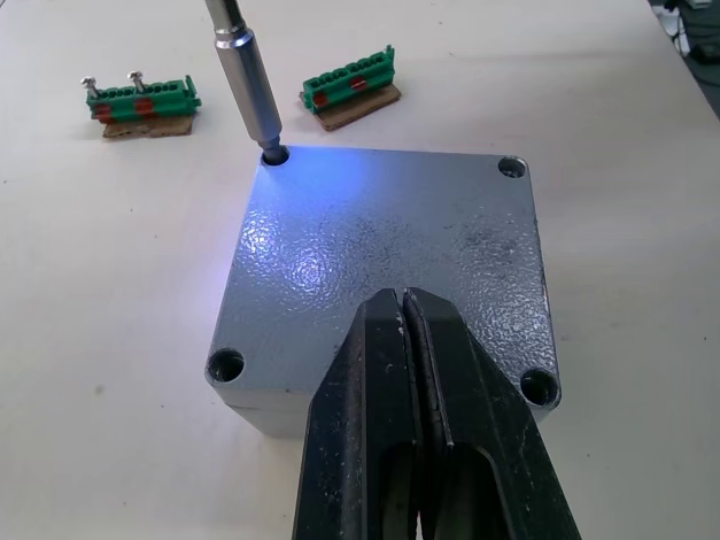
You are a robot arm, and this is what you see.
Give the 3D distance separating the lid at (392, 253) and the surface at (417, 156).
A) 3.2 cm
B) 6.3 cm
A)
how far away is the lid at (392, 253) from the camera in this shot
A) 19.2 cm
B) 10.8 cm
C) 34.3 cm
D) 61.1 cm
B)
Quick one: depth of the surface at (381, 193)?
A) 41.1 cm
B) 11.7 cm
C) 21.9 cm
B)
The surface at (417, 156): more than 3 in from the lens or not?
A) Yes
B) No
A)
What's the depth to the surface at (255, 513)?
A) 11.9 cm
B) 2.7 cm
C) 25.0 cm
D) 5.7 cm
A)
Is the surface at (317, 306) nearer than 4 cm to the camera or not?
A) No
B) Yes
A)
